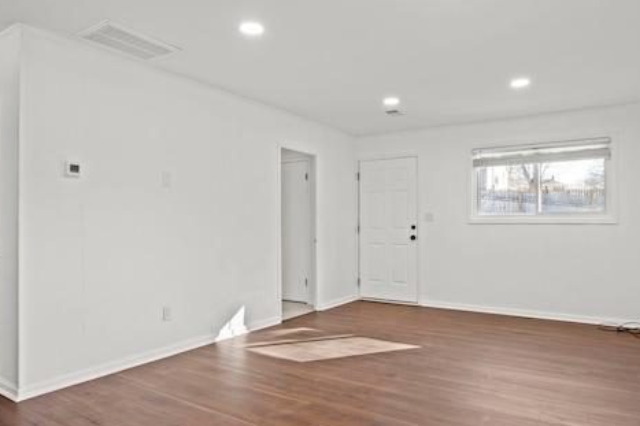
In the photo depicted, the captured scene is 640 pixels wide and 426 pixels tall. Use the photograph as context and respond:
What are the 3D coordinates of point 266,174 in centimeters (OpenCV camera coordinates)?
(-62, -44, 519)

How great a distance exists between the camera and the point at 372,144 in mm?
6979

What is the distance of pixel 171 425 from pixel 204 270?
190cm

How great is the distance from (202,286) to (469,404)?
262cm

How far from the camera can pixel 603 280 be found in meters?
5.24

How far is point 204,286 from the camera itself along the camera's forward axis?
4378 mm

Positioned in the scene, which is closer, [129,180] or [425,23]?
[425,23]

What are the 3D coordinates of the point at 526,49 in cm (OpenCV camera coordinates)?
(164, -129, 357)

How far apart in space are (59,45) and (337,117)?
3333 mm

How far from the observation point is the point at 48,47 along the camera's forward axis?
322 cm

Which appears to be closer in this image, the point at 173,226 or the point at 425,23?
the point at 425,23

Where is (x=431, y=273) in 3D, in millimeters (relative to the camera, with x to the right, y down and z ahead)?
(1590, 866, 6403)

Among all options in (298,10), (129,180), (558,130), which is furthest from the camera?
(558,130)

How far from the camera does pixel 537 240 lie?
5.64 meters

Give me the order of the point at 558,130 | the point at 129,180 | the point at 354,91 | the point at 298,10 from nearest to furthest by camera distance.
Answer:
the point at 298,10, the point at 129,180, the point at 354,91, the point at 558,130

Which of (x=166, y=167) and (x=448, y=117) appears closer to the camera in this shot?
(x=166, y=167)

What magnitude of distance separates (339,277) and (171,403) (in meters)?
3.89

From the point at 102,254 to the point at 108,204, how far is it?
0.39m

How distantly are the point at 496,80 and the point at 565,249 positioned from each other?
2.44 meters

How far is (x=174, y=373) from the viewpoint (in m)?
3.55

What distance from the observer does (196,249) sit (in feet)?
14.1

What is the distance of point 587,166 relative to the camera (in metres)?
5.48

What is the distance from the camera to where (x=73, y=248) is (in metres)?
3.31
